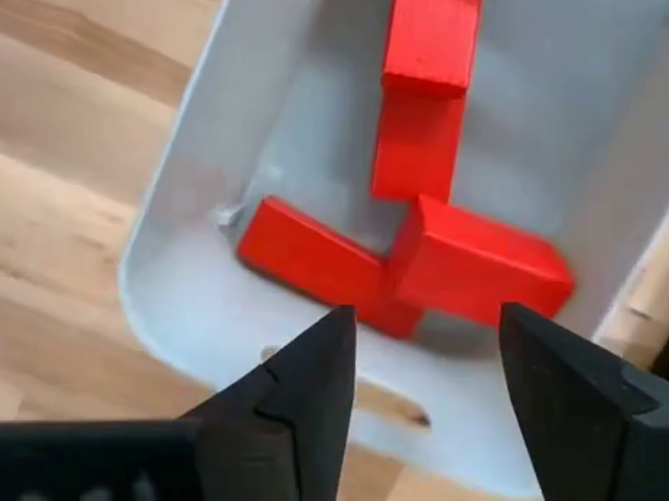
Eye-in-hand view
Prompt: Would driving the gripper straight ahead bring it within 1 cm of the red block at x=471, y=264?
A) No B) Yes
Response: A) No

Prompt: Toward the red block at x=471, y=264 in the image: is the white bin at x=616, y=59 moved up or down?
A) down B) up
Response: A) down

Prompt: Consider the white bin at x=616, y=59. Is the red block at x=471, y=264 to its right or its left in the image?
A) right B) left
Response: B) left

